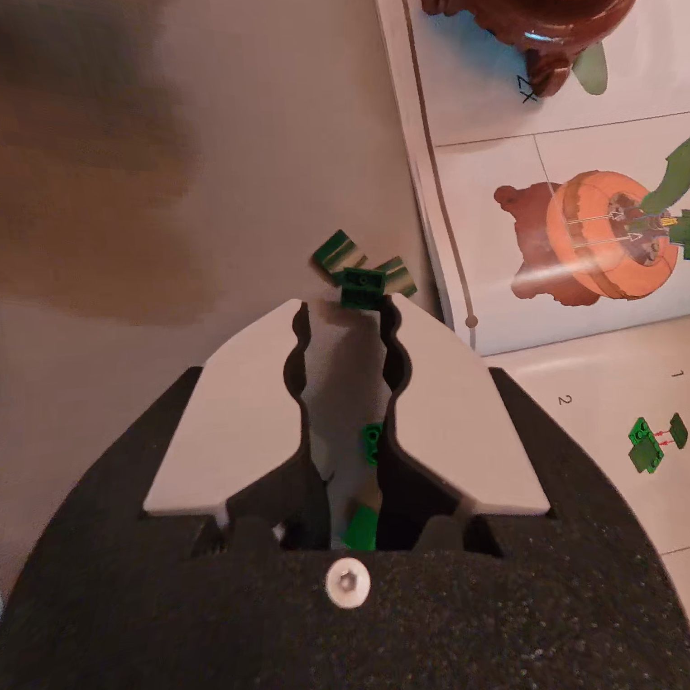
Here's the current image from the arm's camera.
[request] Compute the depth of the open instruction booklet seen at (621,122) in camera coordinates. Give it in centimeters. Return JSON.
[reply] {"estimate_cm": 15.8}
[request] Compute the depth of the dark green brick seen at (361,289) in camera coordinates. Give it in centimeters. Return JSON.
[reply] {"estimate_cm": 14.3}
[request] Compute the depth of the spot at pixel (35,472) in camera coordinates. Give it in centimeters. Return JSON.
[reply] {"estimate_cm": 14.7}
